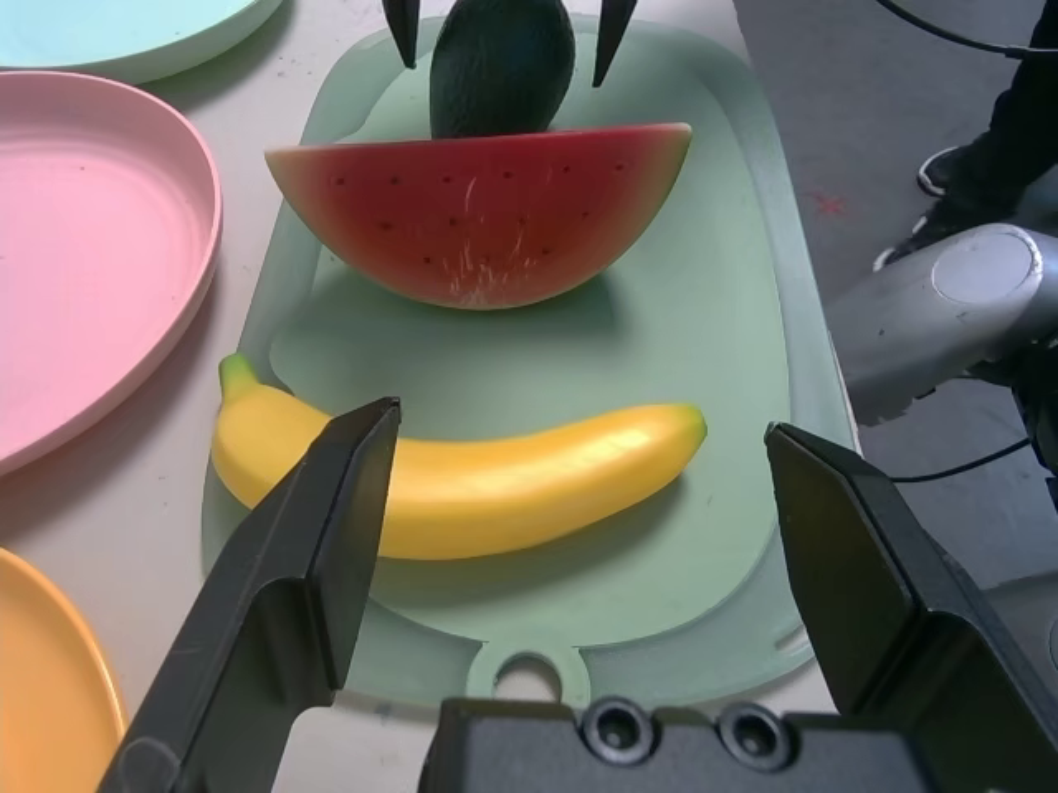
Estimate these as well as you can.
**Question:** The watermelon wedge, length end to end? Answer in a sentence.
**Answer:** From one end to the other, the watermelon wedge is roughly 106 mm.

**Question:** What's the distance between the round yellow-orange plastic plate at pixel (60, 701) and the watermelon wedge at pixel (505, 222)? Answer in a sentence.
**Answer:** From the round yellow-orange plastic plate at pixel (60, 701) to the watermelon wedge at pixel (505, 222) it is 175 mm.

